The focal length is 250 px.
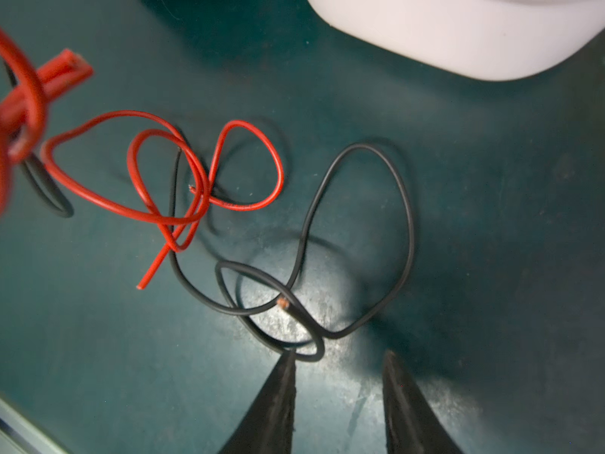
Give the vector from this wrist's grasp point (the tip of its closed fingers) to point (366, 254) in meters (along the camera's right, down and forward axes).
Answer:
(0.021, -0.034, 0.034)

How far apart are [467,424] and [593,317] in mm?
70

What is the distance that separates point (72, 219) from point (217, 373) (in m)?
0.151

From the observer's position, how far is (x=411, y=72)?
0.122 m

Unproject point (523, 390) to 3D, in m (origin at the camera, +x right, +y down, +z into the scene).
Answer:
(0.097, 0.068, 0.101)

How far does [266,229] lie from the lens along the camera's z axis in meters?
0.150

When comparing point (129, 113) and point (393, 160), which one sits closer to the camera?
point (393, 160)

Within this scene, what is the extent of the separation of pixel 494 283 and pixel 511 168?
0.050 metres

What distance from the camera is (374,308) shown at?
0.125 meters

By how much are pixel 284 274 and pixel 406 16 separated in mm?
124

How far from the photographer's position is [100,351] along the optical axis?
0.641 ft

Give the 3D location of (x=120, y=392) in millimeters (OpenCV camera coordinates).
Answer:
(-116, 100, 188)

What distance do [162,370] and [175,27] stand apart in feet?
0.680

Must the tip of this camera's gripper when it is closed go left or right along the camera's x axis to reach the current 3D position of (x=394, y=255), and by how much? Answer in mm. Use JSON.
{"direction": "right", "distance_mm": 34}

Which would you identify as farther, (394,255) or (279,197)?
(279,197)

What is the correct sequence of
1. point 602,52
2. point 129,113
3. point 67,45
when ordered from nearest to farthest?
point 602,52 → point 129,113 → point 67,45

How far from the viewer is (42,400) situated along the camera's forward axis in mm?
215

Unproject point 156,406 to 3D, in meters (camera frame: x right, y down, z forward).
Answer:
(-0.089, 0.104, 0.177)

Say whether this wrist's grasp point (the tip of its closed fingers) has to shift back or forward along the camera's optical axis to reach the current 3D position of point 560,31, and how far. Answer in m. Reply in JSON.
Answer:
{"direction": "back", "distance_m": 0.025}

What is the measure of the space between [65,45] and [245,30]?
15.5cm

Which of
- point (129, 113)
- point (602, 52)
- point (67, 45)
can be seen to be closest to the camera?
point (602, 52)

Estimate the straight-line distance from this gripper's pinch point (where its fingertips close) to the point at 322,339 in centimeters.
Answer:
4.2

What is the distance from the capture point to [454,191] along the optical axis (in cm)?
11.3

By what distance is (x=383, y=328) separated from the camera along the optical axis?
12.5 cm

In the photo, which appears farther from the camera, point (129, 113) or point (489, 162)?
point (129, 113)

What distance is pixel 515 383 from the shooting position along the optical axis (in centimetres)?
10.3

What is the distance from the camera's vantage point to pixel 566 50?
0.082m
